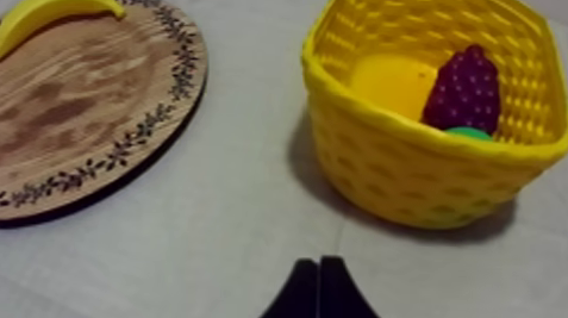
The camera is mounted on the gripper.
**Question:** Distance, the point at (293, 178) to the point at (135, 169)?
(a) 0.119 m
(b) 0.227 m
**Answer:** (a) 0.119 m

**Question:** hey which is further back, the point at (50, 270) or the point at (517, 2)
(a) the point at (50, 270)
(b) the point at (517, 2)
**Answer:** (b) the point at (517, 2)

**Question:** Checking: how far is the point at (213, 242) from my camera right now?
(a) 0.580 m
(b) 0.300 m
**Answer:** (b) 0.300 m

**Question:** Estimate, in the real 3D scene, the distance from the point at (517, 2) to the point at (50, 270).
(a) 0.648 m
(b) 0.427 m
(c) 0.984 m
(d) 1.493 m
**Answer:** (b) 0.427 m

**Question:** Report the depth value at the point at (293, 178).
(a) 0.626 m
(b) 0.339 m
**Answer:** (b) 0.339 m

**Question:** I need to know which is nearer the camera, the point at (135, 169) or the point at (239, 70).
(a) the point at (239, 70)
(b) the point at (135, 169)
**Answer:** (b) the point at (135, 169)

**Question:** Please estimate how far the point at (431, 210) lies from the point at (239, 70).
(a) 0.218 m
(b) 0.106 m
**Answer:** (a) 0.218 m

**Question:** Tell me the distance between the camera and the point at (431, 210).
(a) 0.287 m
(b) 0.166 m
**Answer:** (a) 0.287 m

